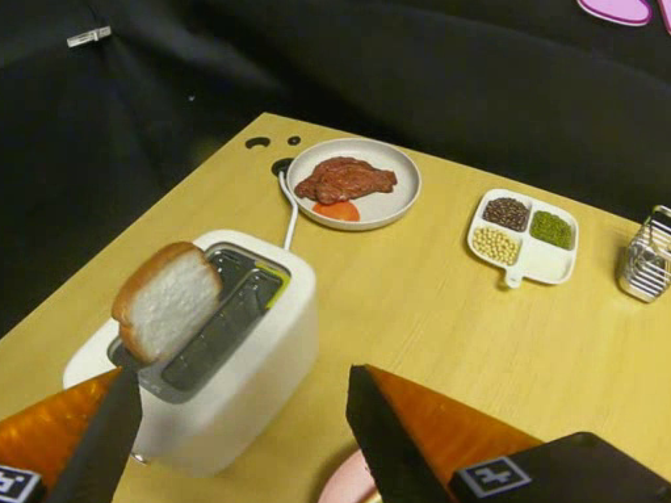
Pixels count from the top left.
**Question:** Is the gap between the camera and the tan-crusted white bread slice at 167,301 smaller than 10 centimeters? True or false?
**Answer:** false

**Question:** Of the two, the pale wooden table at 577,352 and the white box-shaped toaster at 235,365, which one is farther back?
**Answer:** The pale wooden table sits farther back.

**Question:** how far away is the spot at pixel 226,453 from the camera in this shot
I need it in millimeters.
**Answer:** 329 millimeters, roughly.

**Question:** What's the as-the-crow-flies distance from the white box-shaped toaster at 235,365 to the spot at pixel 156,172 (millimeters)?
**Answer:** The distance is about 885 millimeters.

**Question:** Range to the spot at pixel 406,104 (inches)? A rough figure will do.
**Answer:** It's roughly 27 inches from the lens.

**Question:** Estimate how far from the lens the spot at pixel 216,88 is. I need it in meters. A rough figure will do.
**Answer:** Maybe 0.86 meters.

